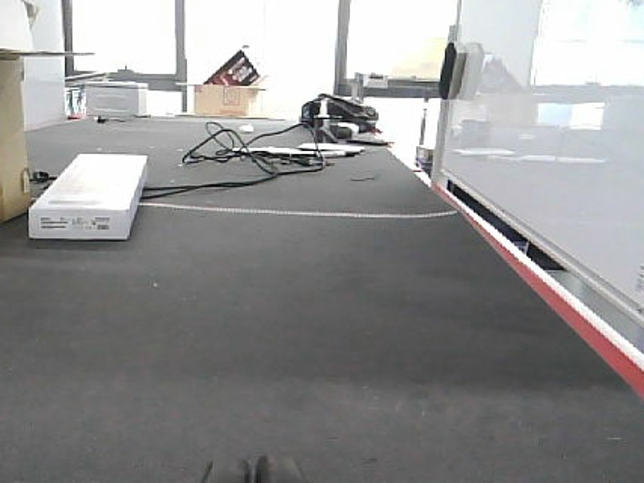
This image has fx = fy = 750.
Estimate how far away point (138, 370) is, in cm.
63.9
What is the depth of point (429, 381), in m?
0.632
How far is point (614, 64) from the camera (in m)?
0.815
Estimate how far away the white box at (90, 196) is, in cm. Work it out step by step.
Physical size ~ 14.5 cm
Edge pixels: (41, 196), (139, 196)
Apparent size = 139 - 41 = 98 px
Depth = focal length * physical size / apparent size = 750 * 14.5 / 98 = 111.0 cm
